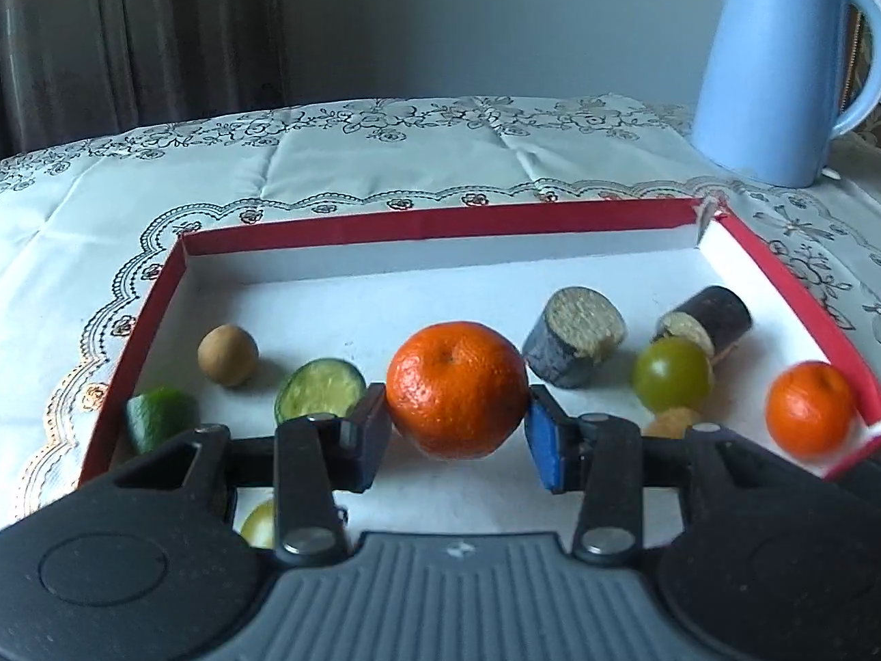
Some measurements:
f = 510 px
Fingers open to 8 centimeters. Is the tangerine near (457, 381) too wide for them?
no
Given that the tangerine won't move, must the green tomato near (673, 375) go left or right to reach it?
left
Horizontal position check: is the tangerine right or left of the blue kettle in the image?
left
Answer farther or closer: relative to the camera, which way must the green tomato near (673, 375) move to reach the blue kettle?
farther
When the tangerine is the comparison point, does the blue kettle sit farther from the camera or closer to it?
farther
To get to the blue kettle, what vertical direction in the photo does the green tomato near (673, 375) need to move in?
up
